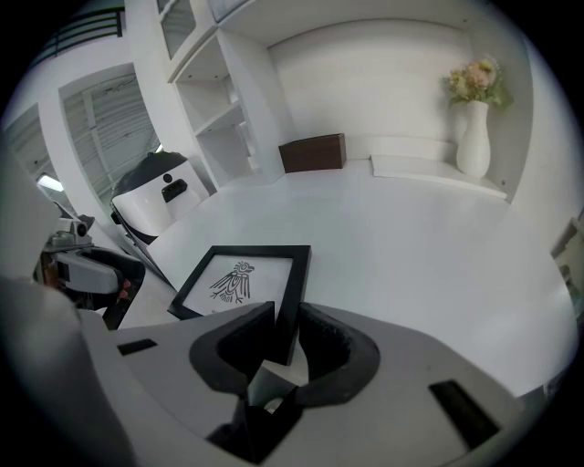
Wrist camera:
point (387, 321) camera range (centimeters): 8.9
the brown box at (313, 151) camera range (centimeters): 38.1
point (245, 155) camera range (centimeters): 62.3
